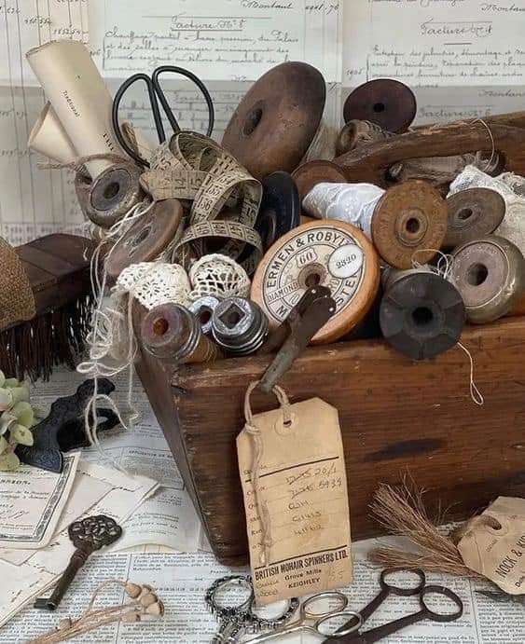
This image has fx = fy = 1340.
The paper tag with string near (295, 499) lies at a distance from the cloth measuring tape near (208, 196) of about 22 centimeters.
The distance from the camera to the dark wooden bobbin near (277, 119) is 97 centimeters.
As the crow flies, the round wooden disc near (323, 267) to the surface at (152, 199) is 16 centimeters.
In this image, the depth of the paper tag with string near (295, 499) is roughly 82 centimeters.
The round wooden disc near (323, 267) sits 83 centimeters from the camera.
Between the surface at (300, 15) and the surface at (141, 511), the greater distance from the camera belongs to the surface at (300, 15).
